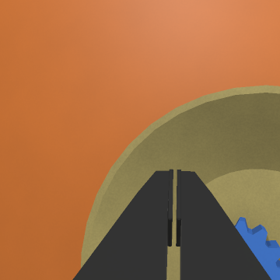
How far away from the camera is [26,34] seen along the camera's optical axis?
19.6 centimetres

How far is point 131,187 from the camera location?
0.144 m

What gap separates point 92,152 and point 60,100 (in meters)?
0.034

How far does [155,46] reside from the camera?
17.0 centimetres

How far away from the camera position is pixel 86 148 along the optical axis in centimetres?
17.3

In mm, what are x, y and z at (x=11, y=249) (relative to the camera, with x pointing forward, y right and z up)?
(178, -65, -56)

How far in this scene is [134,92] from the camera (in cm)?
17.0

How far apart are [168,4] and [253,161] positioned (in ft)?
0.300

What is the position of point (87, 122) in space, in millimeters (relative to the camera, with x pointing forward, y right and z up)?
(176, -27, 9)

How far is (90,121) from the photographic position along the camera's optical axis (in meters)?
0.175

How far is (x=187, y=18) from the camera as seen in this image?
167 mm

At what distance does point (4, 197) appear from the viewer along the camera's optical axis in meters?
0.184

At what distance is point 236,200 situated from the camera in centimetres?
14.3

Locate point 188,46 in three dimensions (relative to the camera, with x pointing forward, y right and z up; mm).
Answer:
(165, 24, 46)
